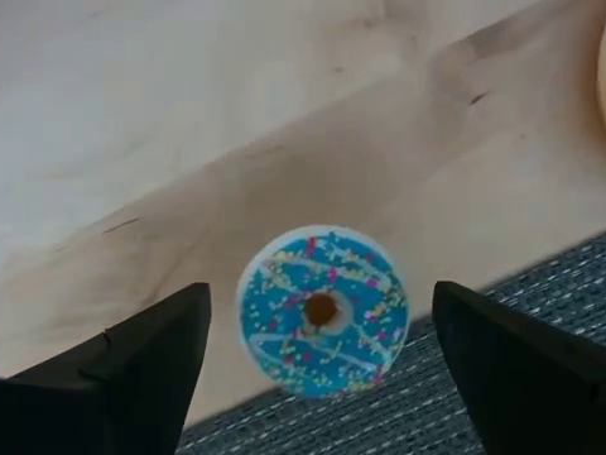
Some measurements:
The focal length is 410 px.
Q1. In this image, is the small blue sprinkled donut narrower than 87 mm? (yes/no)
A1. Yes

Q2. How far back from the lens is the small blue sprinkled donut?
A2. 107 mm

